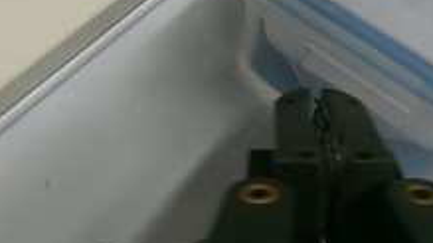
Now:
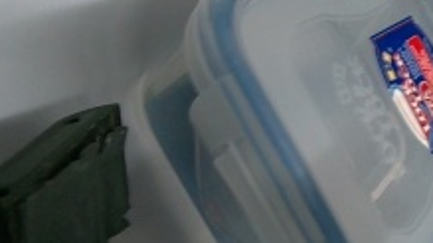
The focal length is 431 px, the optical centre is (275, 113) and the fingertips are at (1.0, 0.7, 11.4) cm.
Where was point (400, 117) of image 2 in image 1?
out of view
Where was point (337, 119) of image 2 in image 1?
out of view
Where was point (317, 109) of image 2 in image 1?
out of view
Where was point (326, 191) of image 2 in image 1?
[408, 42]
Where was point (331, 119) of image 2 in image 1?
out of view
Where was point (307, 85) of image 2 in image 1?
out of view
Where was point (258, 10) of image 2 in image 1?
out of view
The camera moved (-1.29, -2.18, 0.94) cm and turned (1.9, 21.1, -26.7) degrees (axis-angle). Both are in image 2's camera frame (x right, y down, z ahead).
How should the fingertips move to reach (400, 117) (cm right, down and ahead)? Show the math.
Same point in image 1: out of view, so can't triangulate
Depth by eye ≈ 11.5 cm
Right of the camera = (x − centre x) × depth / focal length = (400 − 275) × 11.5 / 431 = 3.3 cm
Down from the camera = (y − centre y) × depth / focal length = (117 − 113) × 11.5 / 431 = 0.1 cm
Offset = (right, down, depth) − fingertips = (3.3, 0.1, 11.5) − (1.0, 0.7, 11.4) = (2.3, -0.6, 0.1) cm
If I closed now, would that point be between the fingertips? maybe
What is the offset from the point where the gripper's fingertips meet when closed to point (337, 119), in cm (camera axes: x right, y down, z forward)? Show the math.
Same point in image 1: out of view, so can't triangulate
Depth by eye ≈ 9.9 cm
Right of the camera = (x − centre x) × depth / focal length = (337 − 275) × 9.9 / 431 = 1.4 cm
Down from the camera = (y − centre y) × depth / focal length = (119 − 113) × 9.9 / 431 = 0.1 cm
Offset = (right, down, depth) − fingertips = (1.4, 0.1, 9.9) − (1.0, 0.7, 11.4) = (0.4, -0.6, -1.5) cm
If I closed now, would that point be between the fingertips? maybe
